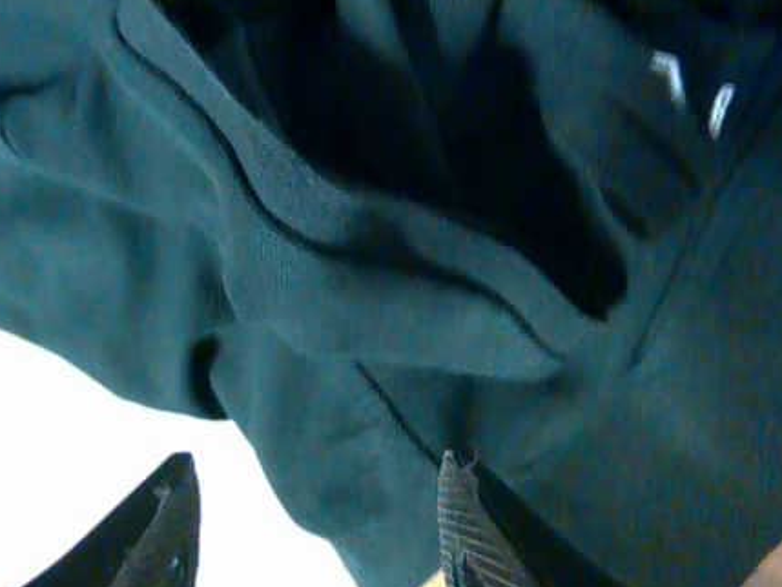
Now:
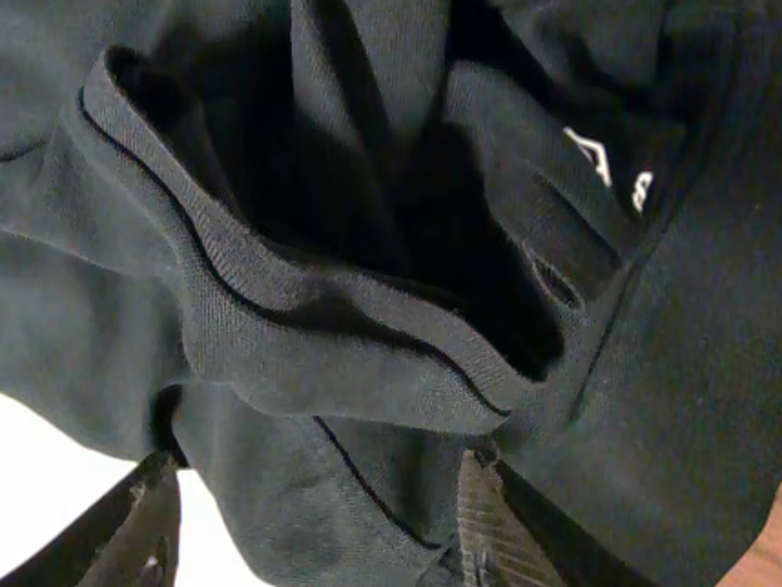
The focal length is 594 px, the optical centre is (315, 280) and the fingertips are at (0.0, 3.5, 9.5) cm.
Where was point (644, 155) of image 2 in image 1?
[725, 67]
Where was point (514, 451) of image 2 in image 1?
[572, 399]
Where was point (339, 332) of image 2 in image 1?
[387, 267]
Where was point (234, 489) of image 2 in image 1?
[275, 439]
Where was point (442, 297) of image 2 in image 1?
[497, 231]
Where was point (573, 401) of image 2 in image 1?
[635, 344]
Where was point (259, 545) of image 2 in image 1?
[301, 496]
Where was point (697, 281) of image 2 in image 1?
[778, 211]
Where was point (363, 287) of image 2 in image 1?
[414, 218]
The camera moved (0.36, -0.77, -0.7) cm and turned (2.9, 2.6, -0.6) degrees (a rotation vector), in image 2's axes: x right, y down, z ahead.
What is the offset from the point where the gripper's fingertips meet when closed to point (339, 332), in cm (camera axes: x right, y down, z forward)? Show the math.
In image 1: (387, 267)
Lens distortion: small
With the camera's turn undone = (387, 267) rotated by (-2.9, -2.6, 0.6) degrees = (360, 298)
Shift in y = 298 − 332 = -34 px
Pixels from centre = 298 − 280 = 18 px
Depth = (focal length × move down − pixels from centre × move ahead) ÷ shift = (594 × (-0.77) − 18 × (-0.7)) ÷ (-34) = (-457.38 − (-12.6)) ÷ (-34) = -444.78 ÷ (-34) = 13.1 cm
Right of the camera = (x − centre x) × depth ÷ focal length = (339 − 315) × 13.1 ÷ 594 = 0.5 cm
Down from the camera = (y − centre y) × depth ÷ focal length = (332 − 280) × 13.1 ÷ 594 = 1.1 cm
From the fingertips = (right, down, depth) − fingertips = (0.5, 1.1, 13.1) − (0.0, 3.5, 9.5) = (0.5, -2.4, 3.6) cm
Between the fingers? no
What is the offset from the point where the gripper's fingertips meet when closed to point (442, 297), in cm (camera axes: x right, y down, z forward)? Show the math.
In image 1: (497, 231)
Lens distortion: small
With the camera's turn undone = (497, 231) rotated by (-2.9, -2.6, 0.6) degrees = (468, 263)
Shift in y = 263 − 297 = -34 px
Pixels from centre = 263 − 280 = -17 px
Depth = (focal length × move down − pixels from centre × move ahead) ÷ shift = (594 × (-0.77) − (-17) × (-0.7)) ÷ (-34) = (-457.38 − 11.9) ÷ (-34) = -469.28 ÷ (-34) = 13.8 cm
Right of the camera = (x − centre x) × depth ÷ focal length = (442 − 315) × 13.8 ÷ 594 = 3.0 cm
Down from the camera = (y − centre y) × depth ÷ focal length = (297 − 280) × 13.8 ÷ 594 = 0.4 cm
From the fingertips = (right, down, depth) − fingertips = (3.0, 0.4, 13.8) − (0.0, 3.5, 9.5) = (3.0, -3.1, 4.3) cm
Between the fingers? no
